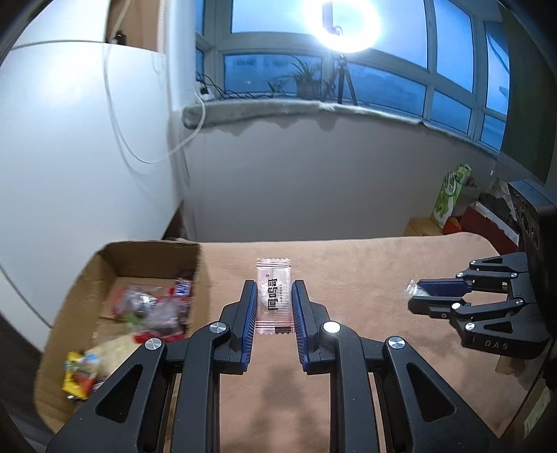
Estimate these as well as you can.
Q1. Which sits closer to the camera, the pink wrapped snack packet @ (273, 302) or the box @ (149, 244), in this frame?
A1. pink wrapped snack packet

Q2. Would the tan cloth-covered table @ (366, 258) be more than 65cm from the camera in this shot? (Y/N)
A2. N.

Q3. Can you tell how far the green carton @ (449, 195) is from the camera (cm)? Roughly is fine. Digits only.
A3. 72

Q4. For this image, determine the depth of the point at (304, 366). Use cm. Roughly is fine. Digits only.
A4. 7

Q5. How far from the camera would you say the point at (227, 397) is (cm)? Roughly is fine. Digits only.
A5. 15

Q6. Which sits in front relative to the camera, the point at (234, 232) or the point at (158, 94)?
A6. point at (158, 94)

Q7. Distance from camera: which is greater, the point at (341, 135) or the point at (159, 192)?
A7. point at (341, 135)

